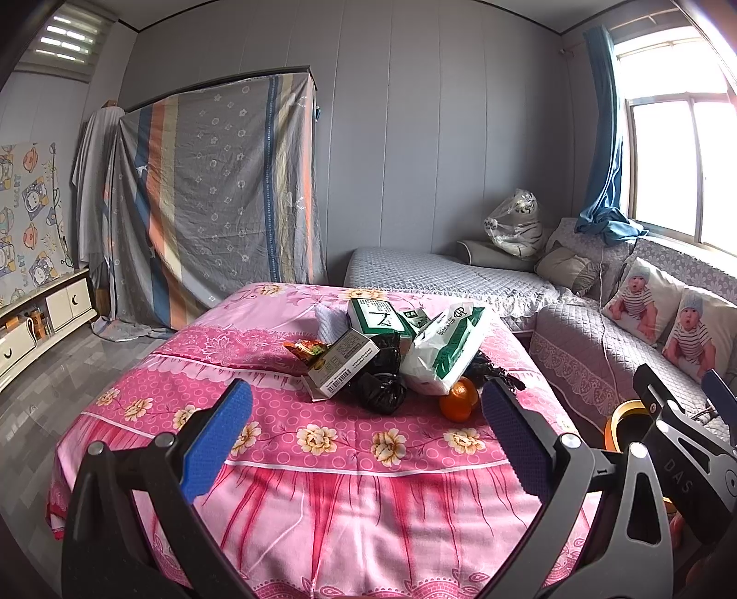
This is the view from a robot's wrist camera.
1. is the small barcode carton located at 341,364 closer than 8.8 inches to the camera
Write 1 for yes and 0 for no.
0
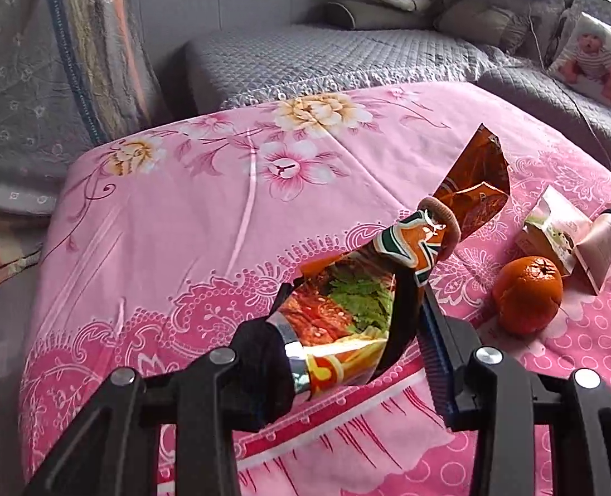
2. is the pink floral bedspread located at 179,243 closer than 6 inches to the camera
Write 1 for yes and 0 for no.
0
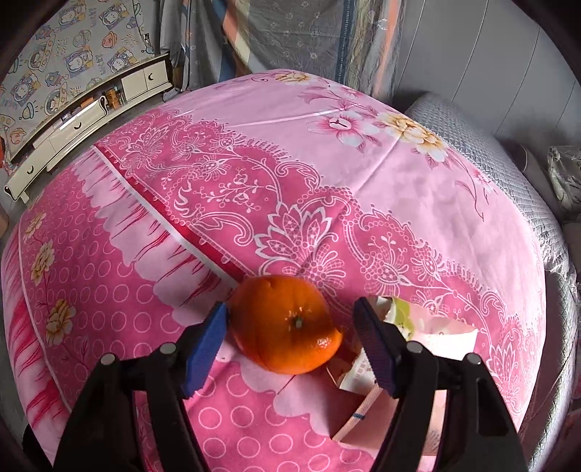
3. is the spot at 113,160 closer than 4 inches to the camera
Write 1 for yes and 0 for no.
0
